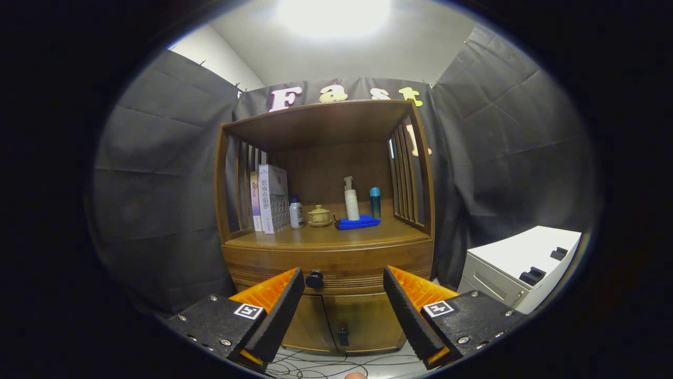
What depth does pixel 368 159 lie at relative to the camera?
0.704m

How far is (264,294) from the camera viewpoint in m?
0.093

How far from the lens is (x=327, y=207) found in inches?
27.81

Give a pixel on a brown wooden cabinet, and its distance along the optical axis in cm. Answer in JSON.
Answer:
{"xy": [326, 247], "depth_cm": 36.2}

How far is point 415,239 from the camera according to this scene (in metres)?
0.352

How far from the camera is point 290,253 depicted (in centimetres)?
35.3

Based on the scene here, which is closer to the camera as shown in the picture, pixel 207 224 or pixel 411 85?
pixel 207 224

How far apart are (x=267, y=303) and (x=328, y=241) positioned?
326 mm

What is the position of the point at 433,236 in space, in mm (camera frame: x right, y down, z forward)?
(206, 103, 338)

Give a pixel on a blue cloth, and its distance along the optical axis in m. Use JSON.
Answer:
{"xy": [357, 223], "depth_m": 0.536}

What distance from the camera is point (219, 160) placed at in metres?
0.378

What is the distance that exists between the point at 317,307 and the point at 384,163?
0.641 m

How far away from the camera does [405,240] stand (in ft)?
1.166

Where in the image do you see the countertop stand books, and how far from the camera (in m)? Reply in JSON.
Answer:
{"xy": [270, 199], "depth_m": 0.508}

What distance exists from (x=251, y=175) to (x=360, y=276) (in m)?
0.508

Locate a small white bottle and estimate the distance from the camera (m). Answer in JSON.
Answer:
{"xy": [296, 213], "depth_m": 0.574}

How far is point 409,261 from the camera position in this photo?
33.9 cm

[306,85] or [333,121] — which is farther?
[306,85]

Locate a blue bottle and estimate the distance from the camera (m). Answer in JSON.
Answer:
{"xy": [375, 203], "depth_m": 0.605}

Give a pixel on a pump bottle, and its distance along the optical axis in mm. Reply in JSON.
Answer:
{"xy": [351, 200], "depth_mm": 619}

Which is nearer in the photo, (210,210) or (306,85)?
(210,210)

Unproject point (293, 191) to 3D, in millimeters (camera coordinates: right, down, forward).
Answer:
(-204, -23, 714)

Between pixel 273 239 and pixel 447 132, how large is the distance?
53.35 inches
